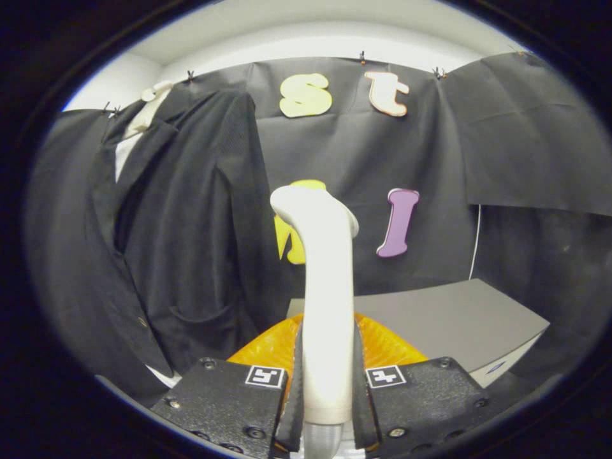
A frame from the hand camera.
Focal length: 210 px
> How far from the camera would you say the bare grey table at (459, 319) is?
That's 9.8 in.
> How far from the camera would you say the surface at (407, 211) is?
That's 23.7 in.
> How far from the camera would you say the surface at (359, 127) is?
That's 21.2 in.
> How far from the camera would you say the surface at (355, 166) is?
That's 22.5 in.
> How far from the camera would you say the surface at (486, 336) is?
That's 6.8 in.
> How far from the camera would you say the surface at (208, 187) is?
That's 9.2 in.
